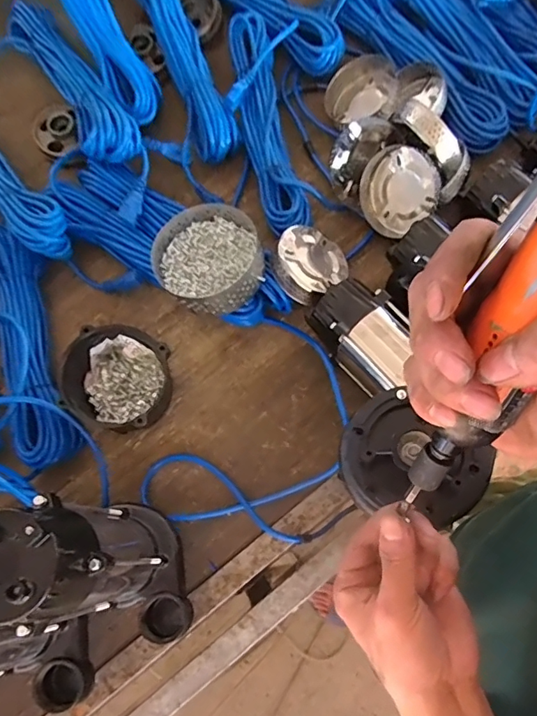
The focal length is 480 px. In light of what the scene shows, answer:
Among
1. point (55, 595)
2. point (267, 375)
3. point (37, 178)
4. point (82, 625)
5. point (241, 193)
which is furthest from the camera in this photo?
point (37, 178)

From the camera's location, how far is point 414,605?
249 mm

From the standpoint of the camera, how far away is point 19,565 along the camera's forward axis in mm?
365

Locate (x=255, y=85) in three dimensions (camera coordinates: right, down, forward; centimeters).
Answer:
(-0.7, -37.6, 79.6)

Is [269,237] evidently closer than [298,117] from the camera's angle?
Yes

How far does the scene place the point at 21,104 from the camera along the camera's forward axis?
907 mm

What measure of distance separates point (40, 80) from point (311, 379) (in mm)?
653

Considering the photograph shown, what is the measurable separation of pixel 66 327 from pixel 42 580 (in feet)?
1.48

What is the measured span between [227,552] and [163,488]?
0.12 meters

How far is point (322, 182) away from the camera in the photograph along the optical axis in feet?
2.52

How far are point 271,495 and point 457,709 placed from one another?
378mm

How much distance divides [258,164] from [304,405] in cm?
35.5

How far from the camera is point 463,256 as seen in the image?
181mm

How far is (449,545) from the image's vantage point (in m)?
0.28

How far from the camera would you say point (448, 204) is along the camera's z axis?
2.302 ft

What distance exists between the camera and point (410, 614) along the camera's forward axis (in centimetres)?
24.5

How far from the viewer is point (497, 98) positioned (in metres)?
0.74

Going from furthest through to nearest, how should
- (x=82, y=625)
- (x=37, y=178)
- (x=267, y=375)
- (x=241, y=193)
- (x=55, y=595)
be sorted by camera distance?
(x=37, y=178) > (x=241, y=193) > (x=267, y=375) > (x=82, y=625) > (x=55, y=595)

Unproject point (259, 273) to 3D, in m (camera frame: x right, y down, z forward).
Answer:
(-0.004, -0.095, 0.633)

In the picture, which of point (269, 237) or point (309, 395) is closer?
point (309, 395)

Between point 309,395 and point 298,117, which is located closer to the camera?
point 309,395

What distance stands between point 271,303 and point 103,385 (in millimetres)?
248

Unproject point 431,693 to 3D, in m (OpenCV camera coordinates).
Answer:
(0.095, 0.197, 0.235)
